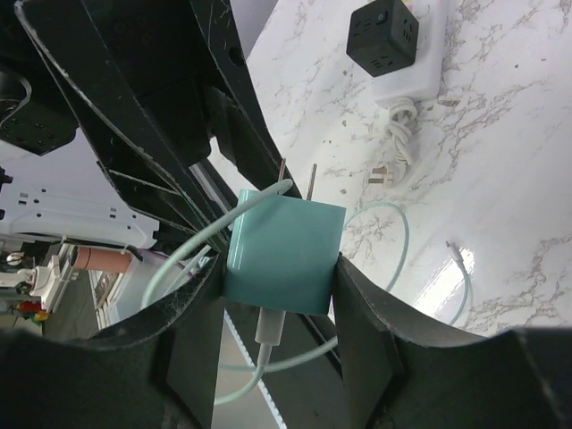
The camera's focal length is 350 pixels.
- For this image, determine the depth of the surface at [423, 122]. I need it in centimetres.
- Around 42.1 centimetres
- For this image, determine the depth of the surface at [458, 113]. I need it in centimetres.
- Around 39.2 centimetres
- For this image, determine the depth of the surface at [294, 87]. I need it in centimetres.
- Around 60.8 centimetres
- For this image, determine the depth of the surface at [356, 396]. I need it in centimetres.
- Around 9.6 centimetres
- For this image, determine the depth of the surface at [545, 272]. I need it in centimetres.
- Around 30.7 centimetres
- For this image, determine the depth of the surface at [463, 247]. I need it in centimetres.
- Around 36.0 centimetres
